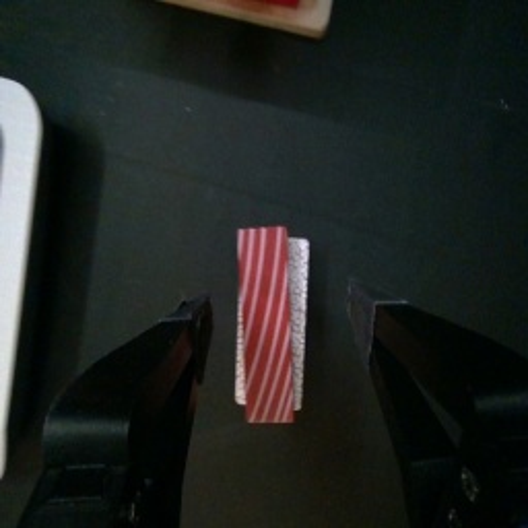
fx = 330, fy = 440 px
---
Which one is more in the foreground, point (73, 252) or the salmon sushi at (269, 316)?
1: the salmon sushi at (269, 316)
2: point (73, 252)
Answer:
1
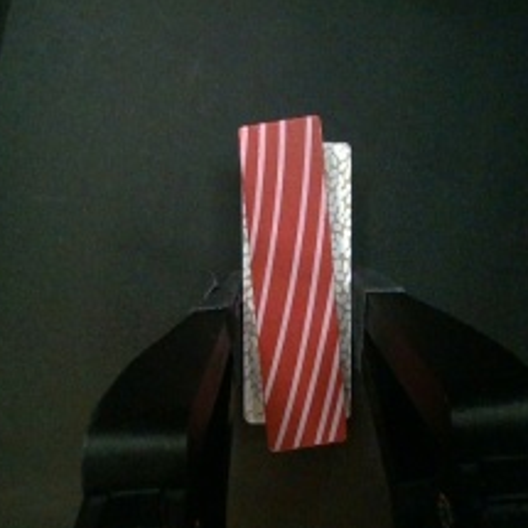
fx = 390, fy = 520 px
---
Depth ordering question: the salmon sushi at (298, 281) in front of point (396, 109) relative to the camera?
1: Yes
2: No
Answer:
1
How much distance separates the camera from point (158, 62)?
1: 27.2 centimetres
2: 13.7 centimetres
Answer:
2
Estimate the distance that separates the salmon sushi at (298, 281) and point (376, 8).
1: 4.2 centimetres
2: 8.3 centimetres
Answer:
2
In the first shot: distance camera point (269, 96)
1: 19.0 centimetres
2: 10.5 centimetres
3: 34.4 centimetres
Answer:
1
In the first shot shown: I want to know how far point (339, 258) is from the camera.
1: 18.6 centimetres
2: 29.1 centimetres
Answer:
1
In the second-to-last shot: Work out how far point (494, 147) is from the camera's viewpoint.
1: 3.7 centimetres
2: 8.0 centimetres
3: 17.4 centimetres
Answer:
3
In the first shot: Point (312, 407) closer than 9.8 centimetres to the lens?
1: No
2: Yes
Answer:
1
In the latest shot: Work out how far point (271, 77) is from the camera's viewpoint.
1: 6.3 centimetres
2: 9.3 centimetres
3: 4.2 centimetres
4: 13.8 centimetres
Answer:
4
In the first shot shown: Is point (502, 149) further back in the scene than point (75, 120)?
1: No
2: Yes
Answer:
1
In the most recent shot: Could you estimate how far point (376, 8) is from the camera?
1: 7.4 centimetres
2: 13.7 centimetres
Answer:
2
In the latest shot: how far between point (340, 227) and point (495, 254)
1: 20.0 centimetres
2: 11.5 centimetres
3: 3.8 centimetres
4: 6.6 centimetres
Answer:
4
